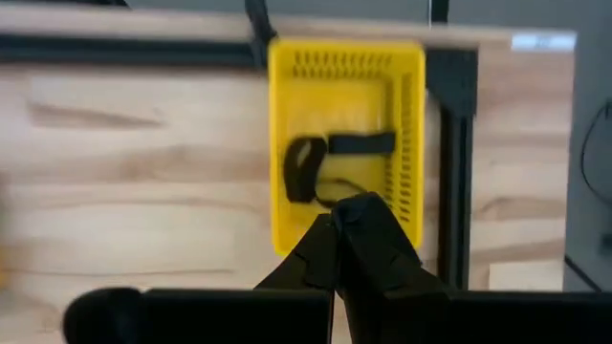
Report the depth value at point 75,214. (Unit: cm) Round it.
26 cm.

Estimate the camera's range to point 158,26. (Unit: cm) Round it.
25 cm.

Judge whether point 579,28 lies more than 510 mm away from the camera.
Yes.

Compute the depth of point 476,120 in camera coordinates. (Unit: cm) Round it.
30 cm.

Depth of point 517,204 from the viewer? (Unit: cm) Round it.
31 cm.

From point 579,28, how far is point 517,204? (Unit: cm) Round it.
141 cm.

